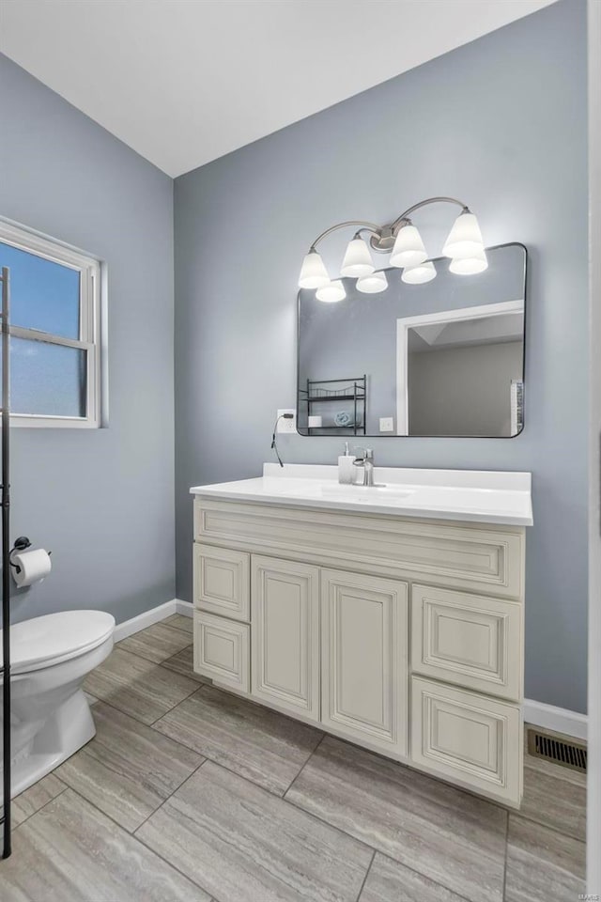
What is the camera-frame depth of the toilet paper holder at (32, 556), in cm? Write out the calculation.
Opposite edges: (8, 557), (51, 557)
Actual span across the line of sight ≈ 17.4 cm
Span in pixels = 51 - 8 = 43 px
Focal length ≈ 410 px
Distance = focal length · actual span / span in pixels = 410 · 17.4 / 43 = 165.9 cm
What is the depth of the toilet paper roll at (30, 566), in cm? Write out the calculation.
Opposite edges: (10, 568), (51, 568)
Actual span across the line of sight ≈ 16.6 cm
Span in pixels = 51 - 10 = 41 px
Distance = focal length · actual span / span in pixels = 410 · 16.6 / 41 = 166.0 cm
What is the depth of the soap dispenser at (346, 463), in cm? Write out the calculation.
Opposite edges: (346, 442), (346, 484)
Actual span across the line of sight ≈ 19.4 cm
Span in pixels = 484 - 442 = 42 px
Distance = focal length · actual span / span in pixels = 410 · 19.4 / 42 = 189.4 cm
